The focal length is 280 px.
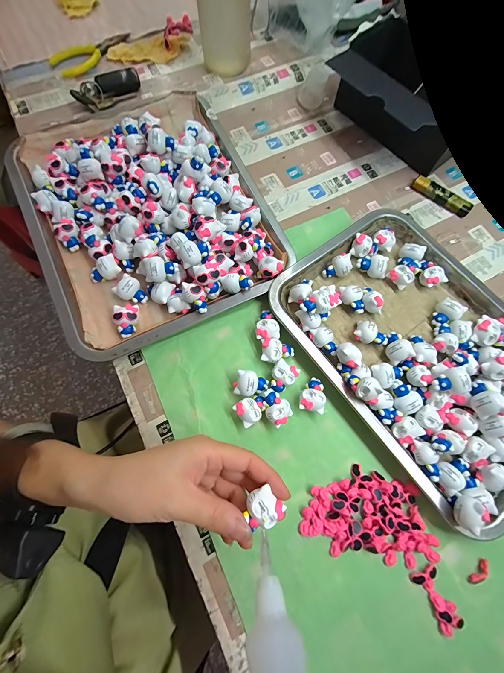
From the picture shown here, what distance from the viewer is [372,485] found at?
25.8 cm

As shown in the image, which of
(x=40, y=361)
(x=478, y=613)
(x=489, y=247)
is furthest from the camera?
(x=40, y=361)

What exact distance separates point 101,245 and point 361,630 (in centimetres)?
44.0

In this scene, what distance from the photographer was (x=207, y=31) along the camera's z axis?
1.215 ft

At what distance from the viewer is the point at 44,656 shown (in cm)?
20.1

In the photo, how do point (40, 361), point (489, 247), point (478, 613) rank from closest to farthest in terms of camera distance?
point (478, 613)
point (489, 247)
point (40, 361)

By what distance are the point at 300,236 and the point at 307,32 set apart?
29.3 centimetres

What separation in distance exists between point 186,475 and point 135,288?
0.673 ft

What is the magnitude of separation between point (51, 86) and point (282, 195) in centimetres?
36.3

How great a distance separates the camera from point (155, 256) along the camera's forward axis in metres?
0.29

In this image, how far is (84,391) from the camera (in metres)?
1.03

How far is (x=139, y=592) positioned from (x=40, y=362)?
1.05 meters

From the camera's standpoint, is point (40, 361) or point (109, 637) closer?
point (109, 637)

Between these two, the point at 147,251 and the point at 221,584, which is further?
the point at 147,251

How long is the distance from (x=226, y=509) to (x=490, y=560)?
0.26m

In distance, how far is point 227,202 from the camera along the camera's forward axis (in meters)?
0.34

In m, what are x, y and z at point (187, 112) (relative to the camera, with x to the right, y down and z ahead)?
(-0.089, -0.307, 0.381)

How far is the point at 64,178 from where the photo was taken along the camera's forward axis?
328 mm

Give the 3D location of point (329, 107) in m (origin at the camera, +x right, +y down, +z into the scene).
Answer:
(0.118, -0.350, 0.423)

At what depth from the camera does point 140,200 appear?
31.8cm

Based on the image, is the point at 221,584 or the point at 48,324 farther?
the point at 48,324

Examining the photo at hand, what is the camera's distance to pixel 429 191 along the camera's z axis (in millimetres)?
370

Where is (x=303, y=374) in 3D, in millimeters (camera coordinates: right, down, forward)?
(54, 40, 291)
